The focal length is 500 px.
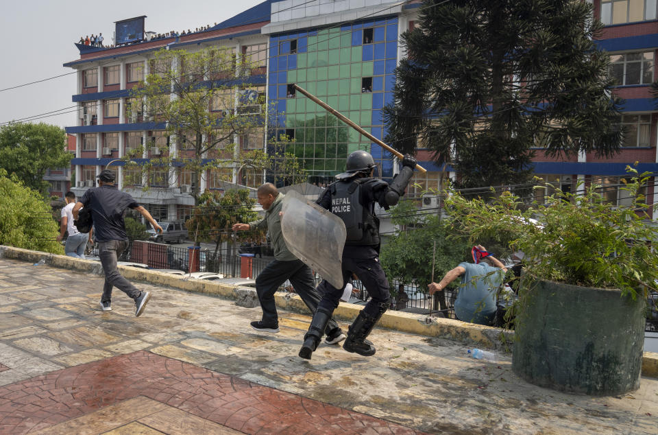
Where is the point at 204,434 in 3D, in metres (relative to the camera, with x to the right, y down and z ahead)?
(-0.70, 1.22, 2.83)

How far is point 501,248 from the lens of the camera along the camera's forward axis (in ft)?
46.2

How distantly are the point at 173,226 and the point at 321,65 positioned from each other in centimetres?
1532

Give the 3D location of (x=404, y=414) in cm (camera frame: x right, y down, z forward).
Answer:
(48, 125, 319)

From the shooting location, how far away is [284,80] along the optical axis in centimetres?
3534

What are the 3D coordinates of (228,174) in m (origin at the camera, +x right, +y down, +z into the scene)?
(-5.80, -2.47, 29.12)

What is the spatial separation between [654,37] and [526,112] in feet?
40.1

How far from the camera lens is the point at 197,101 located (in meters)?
26.2

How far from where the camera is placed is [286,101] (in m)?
35.3

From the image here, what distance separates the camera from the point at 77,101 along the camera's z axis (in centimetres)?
5003

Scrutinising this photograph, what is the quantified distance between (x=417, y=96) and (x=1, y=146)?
156ft

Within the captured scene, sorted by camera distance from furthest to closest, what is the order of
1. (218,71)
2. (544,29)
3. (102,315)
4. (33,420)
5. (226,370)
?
(218,71), (544,29), (102,315), (226,370), (33,420)

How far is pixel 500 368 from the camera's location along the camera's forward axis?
13.8 ft

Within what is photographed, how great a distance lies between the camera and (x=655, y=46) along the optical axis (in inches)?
934

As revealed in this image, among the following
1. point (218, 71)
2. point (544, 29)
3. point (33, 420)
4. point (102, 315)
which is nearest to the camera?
point (33, 420)

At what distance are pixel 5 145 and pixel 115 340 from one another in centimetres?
5489

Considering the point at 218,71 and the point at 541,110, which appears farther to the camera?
the point at 218,71

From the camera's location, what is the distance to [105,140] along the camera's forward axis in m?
48.8

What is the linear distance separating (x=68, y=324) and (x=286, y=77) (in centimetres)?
3202

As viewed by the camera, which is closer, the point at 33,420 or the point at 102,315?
the point at 33,420

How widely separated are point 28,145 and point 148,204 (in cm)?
1713

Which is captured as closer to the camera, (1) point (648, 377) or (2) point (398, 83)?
(1) point (648, 377)

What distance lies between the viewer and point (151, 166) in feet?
89.6
